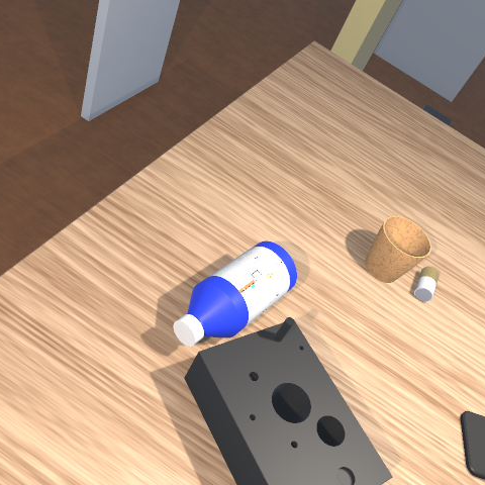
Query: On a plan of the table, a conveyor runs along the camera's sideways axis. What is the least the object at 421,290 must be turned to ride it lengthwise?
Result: 63°
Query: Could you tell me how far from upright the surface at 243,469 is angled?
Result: 0°
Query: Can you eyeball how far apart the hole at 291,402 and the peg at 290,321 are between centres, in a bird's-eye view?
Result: 0.070 m
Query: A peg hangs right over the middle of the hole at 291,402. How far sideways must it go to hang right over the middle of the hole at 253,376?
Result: 0.044 m
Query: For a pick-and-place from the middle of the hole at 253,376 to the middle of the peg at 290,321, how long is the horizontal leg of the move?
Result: 0.055 m
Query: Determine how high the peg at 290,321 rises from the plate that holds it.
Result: 0.033 m
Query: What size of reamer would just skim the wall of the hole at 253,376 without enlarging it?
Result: 0.010 m
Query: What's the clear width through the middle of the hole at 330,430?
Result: 0.030 m
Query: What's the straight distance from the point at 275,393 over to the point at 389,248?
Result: 0.268 m
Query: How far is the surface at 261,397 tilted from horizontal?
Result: 0°
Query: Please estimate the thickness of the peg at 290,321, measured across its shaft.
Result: 0.009 m
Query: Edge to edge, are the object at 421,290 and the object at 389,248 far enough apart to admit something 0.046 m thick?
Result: No
